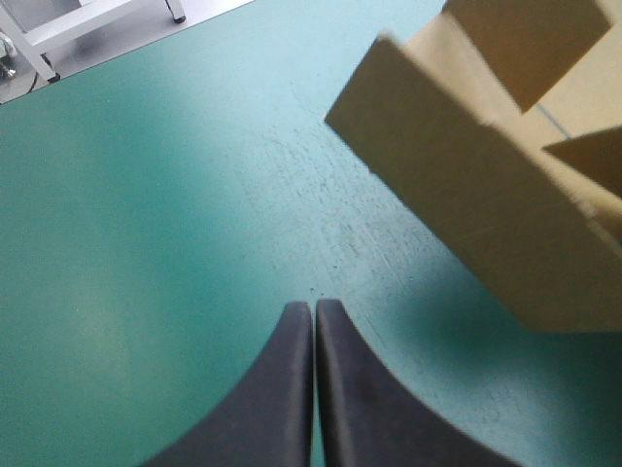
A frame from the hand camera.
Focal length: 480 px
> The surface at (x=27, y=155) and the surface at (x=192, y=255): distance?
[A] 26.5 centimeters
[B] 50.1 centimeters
[A]
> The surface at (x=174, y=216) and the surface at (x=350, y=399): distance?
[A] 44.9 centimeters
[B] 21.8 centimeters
[A]
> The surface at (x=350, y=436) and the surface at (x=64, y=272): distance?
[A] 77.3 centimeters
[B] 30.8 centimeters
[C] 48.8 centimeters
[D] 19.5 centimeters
[C]
